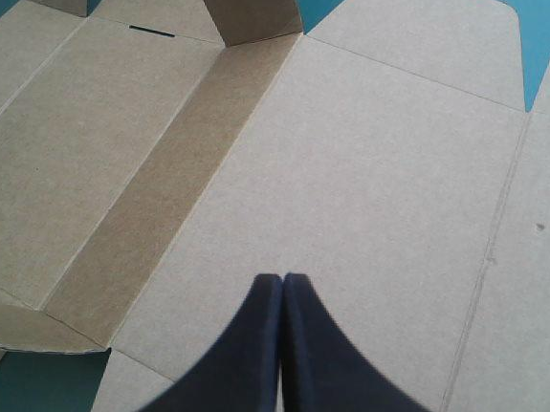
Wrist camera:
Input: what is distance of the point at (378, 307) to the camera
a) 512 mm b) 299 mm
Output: b) 299 mm
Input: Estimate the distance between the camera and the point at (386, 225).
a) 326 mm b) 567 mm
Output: a) 326 mm
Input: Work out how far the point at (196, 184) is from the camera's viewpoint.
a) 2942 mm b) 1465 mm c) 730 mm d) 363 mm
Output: d) 363 mm
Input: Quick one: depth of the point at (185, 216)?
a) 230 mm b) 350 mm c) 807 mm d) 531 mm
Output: b) 350 mm
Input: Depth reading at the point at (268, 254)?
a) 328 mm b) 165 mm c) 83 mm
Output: a) 328 mm
